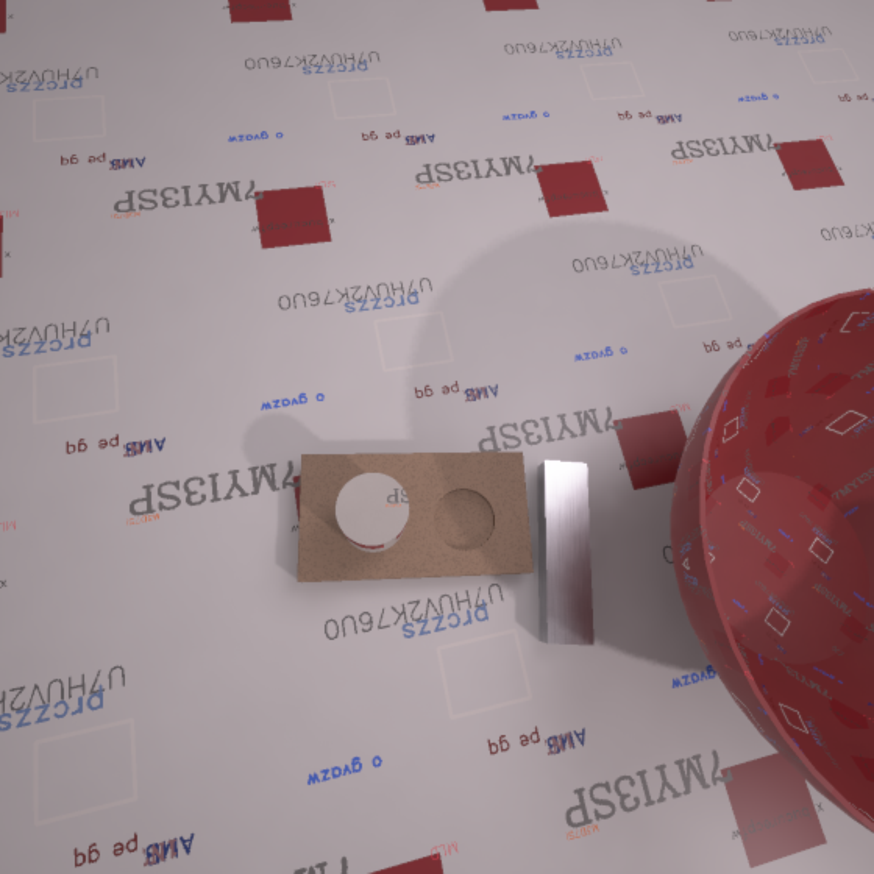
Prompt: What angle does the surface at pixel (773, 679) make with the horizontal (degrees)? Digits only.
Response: 50

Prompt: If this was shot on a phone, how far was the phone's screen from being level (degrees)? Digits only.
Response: 17

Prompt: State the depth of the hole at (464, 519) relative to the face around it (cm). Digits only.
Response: 0.4

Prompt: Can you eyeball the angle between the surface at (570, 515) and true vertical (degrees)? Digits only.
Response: 90

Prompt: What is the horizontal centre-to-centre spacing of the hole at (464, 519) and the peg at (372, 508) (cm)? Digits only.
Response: 5.0

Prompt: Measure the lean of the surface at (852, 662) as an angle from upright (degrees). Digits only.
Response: 41

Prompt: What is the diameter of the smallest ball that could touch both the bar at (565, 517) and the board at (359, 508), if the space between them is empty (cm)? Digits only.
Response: 0.7

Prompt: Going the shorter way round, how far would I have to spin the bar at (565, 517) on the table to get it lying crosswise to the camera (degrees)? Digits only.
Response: 87

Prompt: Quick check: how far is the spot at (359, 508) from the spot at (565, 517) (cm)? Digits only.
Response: 12.0

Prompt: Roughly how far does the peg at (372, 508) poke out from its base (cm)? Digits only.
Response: 4.2

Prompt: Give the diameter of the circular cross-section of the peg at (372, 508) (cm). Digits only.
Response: 3.4

